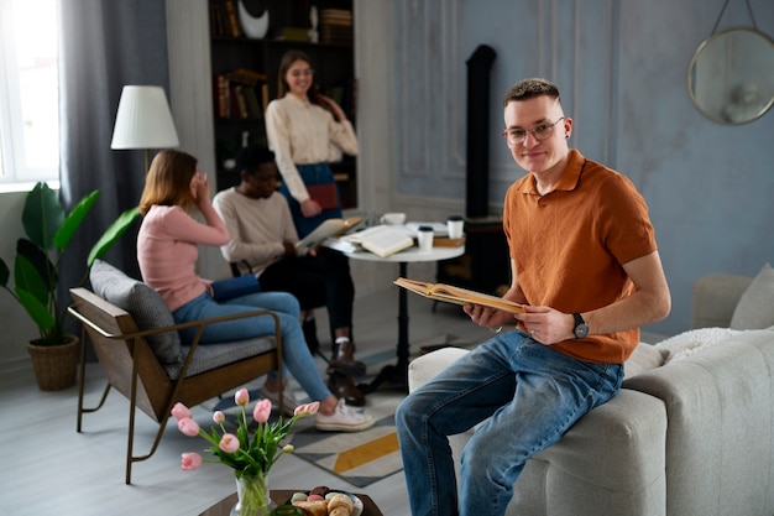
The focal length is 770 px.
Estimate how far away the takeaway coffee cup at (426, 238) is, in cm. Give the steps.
Endpoints: (425, 225), (425, 251)
Physical size ≈ 12.4 cm
Apparent size = 251 - 225 = 26 px
Depth = focal length * physical size / apparent size = 770 * 12.4 / 26 = 367.2 cm
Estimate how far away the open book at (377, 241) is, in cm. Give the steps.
Endpoints: (342, 238), (413, 244)
Physical size ≈ 33.3 cm
Apparent size = sqrt((413 - 342)^2 + (244 - 238)^2) = 71 px
Depth = focal length * physical size / apparent size = 770 * 33.3 / 71 = 361.1 cm
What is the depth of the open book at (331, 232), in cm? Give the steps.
Endpoints: (296, 251), (359, 217)
Physical size ≈ 36.2 cm
Apparent size = sqrt((359 - 296)^2 + (251 - 217)^2) = 72 px
Depth = focal length * physical size / apparent size = 770 * 36.2 / 72 = 387.1 cm
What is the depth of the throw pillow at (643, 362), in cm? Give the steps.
Endpoints: (624, 368), (667, 352)
Physical size ≈ 15.0 cm
Apparent size = sqrt((667 - 624)^2 + (368 - 352)^2) = 46 px
Depth = focal length * physical size / apparent size = 770 * 15.0 / 46 = 251.1 cm
